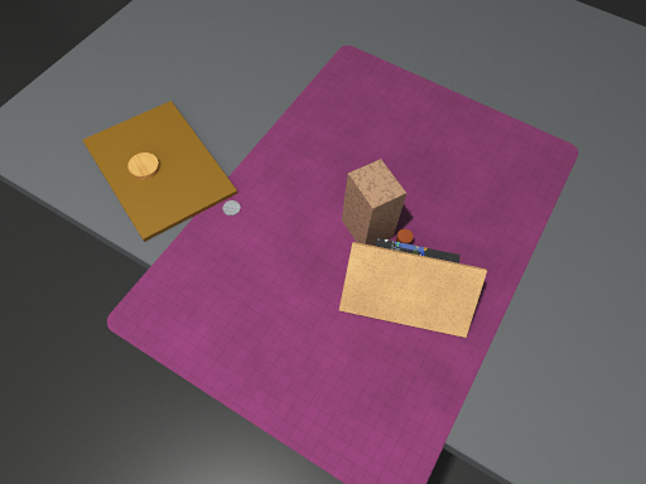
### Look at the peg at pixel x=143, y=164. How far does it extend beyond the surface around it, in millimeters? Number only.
9

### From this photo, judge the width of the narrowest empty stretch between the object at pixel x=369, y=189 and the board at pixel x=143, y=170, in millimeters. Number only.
155

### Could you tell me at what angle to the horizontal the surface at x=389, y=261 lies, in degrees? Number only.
52

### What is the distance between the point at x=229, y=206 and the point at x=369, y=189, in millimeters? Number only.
220

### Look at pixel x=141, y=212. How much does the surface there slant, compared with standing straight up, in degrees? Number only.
90

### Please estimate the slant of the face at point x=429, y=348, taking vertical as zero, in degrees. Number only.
90

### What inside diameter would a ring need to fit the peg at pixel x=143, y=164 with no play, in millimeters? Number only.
43

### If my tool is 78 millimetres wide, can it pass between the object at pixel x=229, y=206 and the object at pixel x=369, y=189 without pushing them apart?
yes

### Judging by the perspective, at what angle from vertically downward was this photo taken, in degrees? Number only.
29

